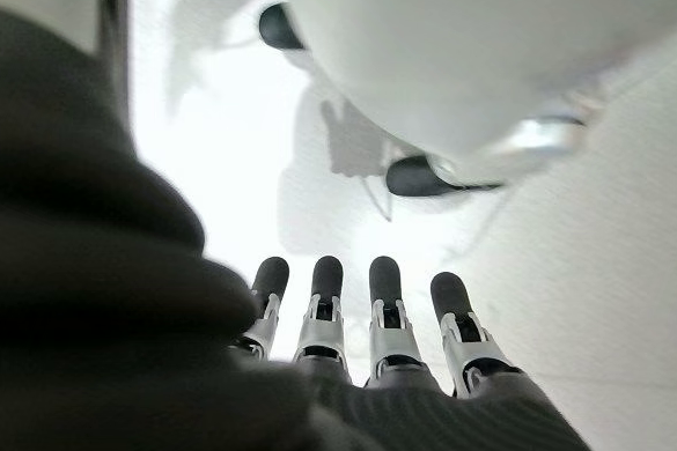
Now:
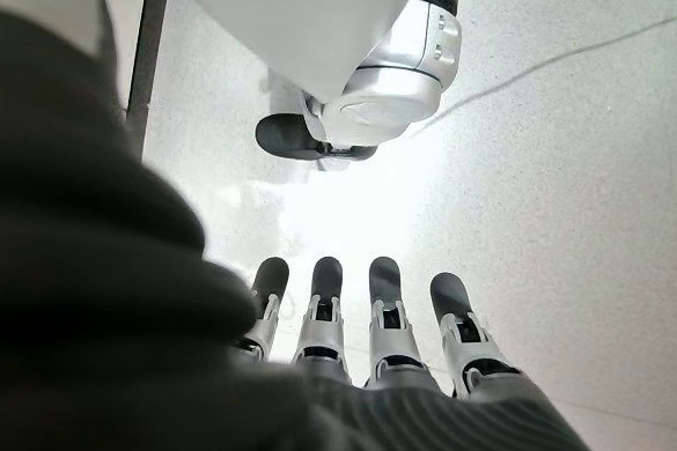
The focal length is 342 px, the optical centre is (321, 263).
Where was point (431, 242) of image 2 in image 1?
[377, 244]
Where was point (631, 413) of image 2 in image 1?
[676, 397]
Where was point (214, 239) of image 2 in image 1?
hidden
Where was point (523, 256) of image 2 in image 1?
[481, 238]
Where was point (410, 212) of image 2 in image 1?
[348, 219]
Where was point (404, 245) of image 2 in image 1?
[351, 253]
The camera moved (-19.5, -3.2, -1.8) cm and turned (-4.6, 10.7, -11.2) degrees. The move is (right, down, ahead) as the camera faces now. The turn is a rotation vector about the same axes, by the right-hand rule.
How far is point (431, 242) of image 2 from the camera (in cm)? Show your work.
In image 1: (377, 244)
Lens distortion: small
Corrected for the turn = (377, 244) rotated by (4.6, -10.7, 11.2) degrees = (318, 222)
Parallax in x = 318 - 431 = -113 px
Pixels from centre = 318 - 321 = -3 px
Depth = (focal length * move right - pixels from centre * move ahead) / parallax = (342 * (-19.5) - (-3) * (-1.8)) / (-113) = (-6669 - 5.4) / (-113) = -6674.4 / (-113) = 59.1 cm
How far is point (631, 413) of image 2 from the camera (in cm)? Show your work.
In image 1: (676, 397)
Lens distortion: too large to triangulate
Depth ~ 65.1 cm
